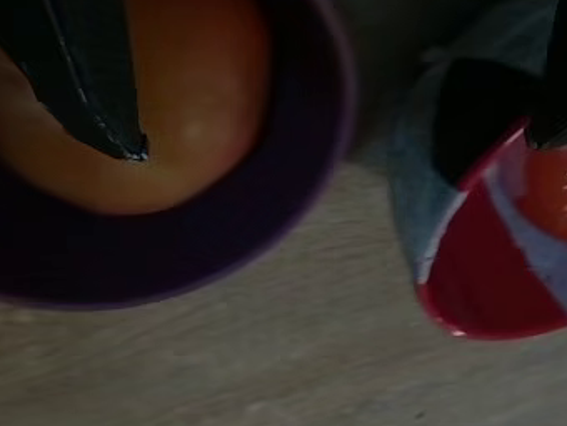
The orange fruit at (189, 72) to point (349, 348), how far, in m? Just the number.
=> 0.218
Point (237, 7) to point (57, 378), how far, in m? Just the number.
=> 0.196
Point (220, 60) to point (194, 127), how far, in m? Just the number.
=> 0.016
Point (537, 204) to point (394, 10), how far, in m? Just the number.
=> 0.083
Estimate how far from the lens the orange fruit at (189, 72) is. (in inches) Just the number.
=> 5.7
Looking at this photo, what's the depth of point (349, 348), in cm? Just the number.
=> 33.4
